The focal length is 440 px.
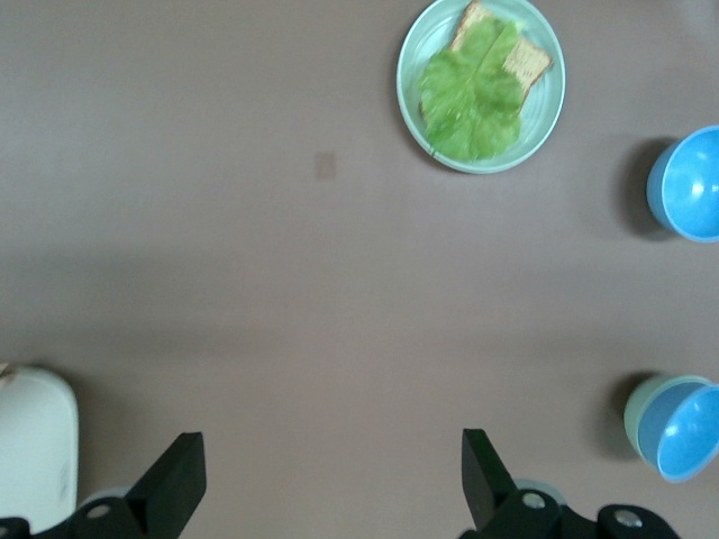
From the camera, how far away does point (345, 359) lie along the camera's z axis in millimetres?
542

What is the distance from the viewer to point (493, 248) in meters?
0.545

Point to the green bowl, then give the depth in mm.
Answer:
(633, 411), 564 mm

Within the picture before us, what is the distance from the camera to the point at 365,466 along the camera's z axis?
0.569m

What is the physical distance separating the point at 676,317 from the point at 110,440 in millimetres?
754

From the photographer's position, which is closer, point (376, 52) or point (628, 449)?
point (376, 52)

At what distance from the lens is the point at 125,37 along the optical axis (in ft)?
1.486

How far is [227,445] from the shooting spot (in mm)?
539

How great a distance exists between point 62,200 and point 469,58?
1.536ft

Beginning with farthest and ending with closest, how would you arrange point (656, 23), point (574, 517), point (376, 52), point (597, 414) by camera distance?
1. point (597, 414)
2. point (656, 23)
3. point (376, 52)
4. point (574, 517)

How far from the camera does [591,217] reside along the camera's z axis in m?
0.556

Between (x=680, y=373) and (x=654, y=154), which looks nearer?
(x=654, y=154)

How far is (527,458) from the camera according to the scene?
0.600m

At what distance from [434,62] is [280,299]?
1.044 feet

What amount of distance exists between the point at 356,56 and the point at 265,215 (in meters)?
0.206

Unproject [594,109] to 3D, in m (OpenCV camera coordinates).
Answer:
(0.287, -0.204, 0.534)

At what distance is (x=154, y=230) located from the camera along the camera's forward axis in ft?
1.598

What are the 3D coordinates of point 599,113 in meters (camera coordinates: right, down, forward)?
(0.293, -0.199, 0.535)
